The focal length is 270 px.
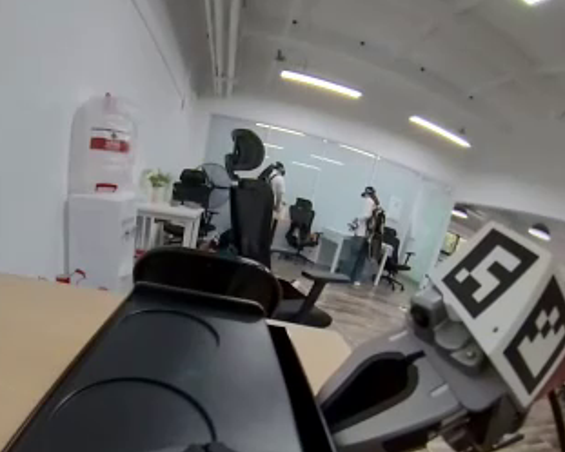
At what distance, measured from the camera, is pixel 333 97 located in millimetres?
5009

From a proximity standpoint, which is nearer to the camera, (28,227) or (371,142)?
(28,227)

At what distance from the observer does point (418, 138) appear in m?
5.40

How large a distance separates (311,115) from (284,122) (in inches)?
19.34

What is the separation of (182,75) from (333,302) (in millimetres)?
3304

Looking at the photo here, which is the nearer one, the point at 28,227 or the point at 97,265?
the point at 28,227

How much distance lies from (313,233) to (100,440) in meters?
4.91

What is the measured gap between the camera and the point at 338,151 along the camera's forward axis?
5.14m

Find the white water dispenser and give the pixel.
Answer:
(99, 226)

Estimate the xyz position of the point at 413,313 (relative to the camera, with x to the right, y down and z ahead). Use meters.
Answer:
(0.099, 0.058, 0.198)

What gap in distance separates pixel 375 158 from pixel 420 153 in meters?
0.98

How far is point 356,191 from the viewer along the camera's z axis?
5.24 meters

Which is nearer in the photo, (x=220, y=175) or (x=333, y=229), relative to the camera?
(x=220, y=175)

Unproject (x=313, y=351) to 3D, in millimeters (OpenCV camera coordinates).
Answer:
(51, 173, 371)

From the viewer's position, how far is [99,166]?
45.27 inches

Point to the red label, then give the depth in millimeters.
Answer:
(104,140), 1139 millimeters

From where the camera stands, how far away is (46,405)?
76 millimetres

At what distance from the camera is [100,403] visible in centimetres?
9.4

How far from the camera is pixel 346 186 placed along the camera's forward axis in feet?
17.05
